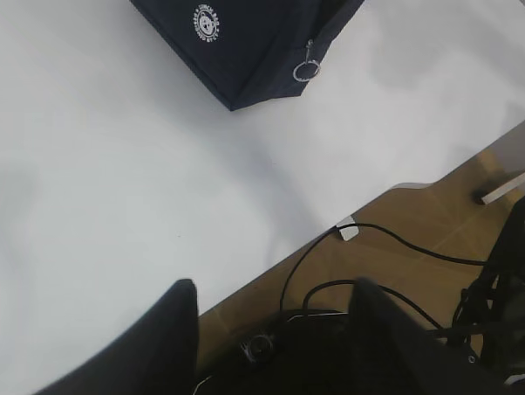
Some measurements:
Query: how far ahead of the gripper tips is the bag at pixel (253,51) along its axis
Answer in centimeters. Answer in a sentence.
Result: The bag at pixel (253,51) lies ahead of the gripper tips, along the gripper axis, by 32.2 cm.
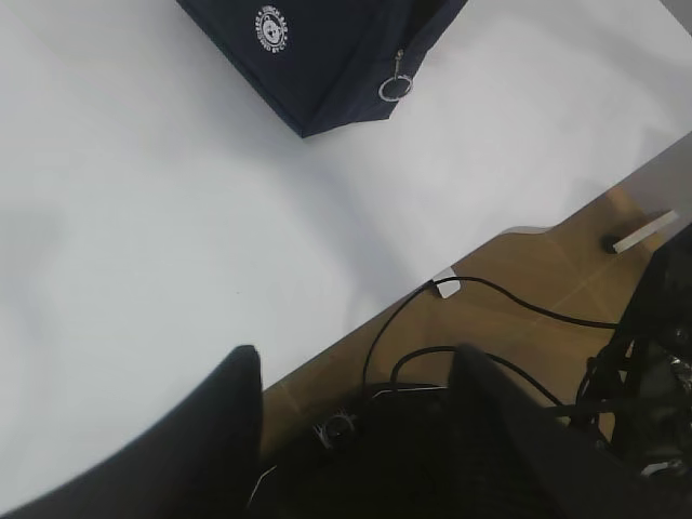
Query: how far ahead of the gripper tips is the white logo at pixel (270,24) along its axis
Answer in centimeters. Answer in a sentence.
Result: The white logo at pixel (270,24) lies ahead of the gripper tips, along the gripper axis, by 34.5 cm.
